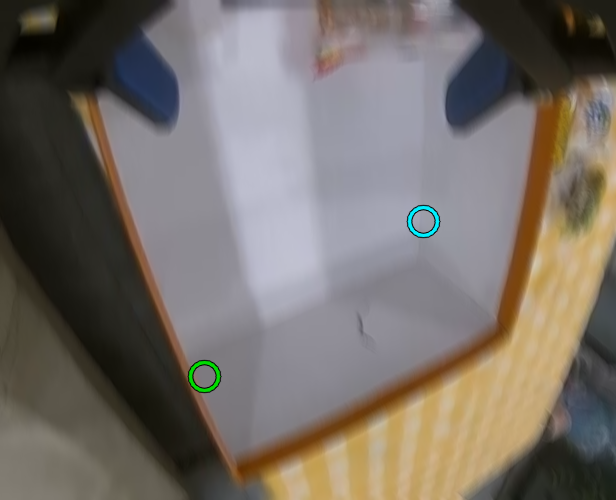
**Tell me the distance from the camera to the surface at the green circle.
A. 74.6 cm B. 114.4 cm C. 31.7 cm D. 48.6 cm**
C

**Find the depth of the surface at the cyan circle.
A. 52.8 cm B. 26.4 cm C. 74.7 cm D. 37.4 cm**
D

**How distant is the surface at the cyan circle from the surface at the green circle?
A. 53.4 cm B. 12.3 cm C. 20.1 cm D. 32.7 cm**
C

